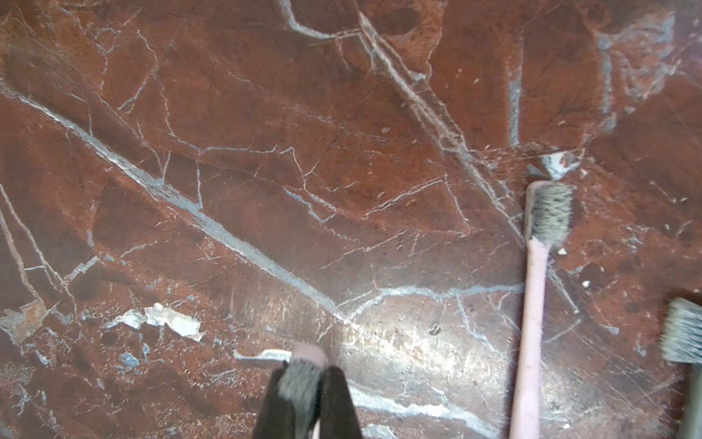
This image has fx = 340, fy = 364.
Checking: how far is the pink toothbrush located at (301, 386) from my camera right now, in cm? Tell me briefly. The pink toothbrush located at (301, 386) sits 8.8cm from the camera.
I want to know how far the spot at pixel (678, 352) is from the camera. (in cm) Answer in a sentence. The z-distance from the camera to the spot at pixel (678, 352) is 14.9cm.
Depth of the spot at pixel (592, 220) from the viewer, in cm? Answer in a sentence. Along the camera's viewing axis, the spot at pixel (592, 220) is 14.5cm out.
